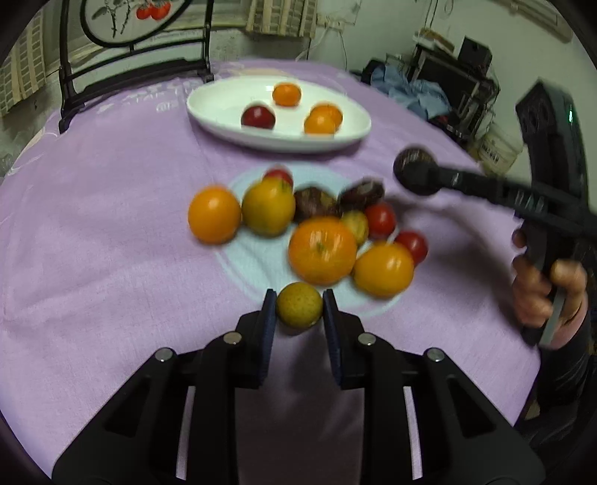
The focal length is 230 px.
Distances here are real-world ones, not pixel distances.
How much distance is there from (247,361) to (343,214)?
0.13m

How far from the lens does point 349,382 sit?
65 millimetres

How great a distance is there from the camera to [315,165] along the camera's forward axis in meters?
0.23

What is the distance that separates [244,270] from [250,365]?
8.4cm

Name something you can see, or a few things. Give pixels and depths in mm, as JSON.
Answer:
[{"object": "worktop", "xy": [112, 261], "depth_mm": 127}, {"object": "white oval dish", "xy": [224, 108], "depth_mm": 287}]

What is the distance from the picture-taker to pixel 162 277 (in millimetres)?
131

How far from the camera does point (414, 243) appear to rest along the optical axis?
159mm

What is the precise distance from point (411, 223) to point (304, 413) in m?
0.19

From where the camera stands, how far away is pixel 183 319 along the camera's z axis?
0.12m

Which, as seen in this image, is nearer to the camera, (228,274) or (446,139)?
(228,274)

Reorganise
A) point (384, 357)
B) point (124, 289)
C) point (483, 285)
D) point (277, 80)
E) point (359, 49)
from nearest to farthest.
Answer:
point (384, 357)
point (124, 289)
point (483, 285)
point (277, 80)
point (359, 49)

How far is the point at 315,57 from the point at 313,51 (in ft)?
0.14

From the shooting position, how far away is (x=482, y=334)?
0.447 feet

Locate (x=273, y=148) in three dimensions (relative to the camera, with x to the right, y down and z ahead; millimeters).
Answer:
(-25, -89, 219)

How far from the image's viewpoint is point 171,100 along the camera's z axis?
0.971 ft

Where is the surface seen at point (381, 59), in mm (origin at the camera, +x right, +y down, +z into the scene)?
(565, -1213, 1140)

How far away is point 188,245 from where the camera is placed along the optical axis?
150mm

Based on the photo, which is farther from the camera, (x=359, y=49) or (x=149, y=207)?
(x=359, y=49)
